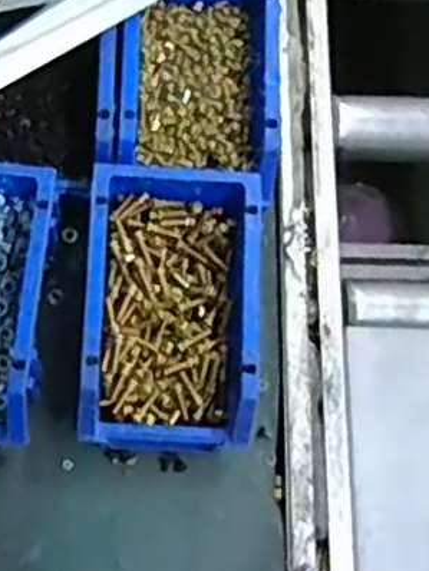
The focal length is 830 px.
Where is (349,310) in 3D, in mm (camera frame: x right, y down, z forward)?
(94, 18, 597)

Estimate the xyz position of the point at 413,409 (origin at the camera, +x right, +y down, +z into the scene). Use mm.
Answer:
(130, 82, 565)

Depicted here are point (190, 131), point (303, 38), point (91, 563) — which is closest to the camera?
point (91, 563)

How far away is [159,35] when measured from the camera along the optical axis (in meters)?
0.57

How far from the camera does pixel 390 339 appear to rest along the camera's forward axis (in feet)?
1.89

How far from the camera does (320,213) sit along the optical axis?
600 mm

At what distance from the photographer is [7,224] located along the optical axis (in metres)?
0.51

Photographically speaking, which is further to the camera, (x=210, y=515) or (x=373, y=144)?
(x=373, y=144)

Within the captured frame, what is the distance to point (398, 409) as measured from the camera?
0.56m

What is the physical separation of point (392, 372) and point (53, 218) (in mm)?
248

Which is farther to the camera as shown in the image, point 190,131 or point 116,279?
point 190,131

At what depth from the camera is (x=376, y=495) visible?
547 millimetres

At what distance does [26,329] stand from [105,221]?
0.08 m

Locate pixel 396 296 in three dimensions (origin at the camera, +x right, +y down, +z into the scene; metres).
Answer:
(0.129, 0.008, 0.610)

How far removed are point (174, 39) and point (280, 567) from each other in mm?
348

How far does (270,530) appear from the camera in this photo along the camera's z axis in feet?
1.66

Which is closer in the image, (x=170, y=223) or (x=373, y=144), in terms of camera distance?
(x=170, y=223)

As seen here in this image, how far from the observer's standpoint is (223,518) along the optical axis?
50.7 cm

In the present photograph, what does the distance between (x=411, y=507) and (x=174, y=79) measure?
31.9cm

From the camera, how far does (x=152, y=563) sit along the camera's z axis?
0.49 metres

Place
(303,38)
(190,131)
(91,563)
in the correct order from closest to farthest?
(91,563), (190,131), (303,38)

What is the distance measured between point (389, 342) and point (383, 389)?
0.109 feet

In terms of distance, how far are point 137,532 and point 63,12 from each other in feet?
1.05
